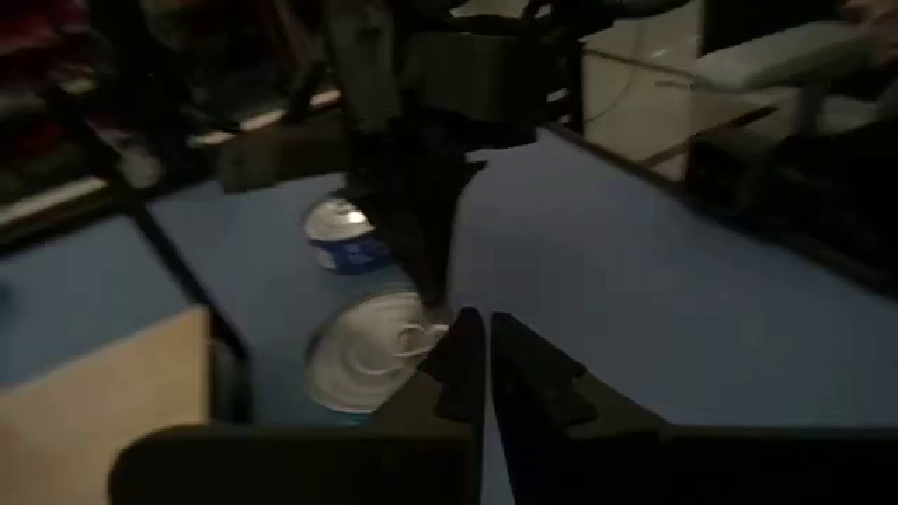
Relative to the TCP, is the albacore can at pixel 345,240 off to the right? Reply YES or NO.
NO.
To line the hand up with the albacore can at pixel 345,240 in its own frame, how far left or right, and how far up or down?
Left 8.7 cm, down 4.5 cm.
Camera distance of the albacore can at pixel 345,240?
32.7 cm.
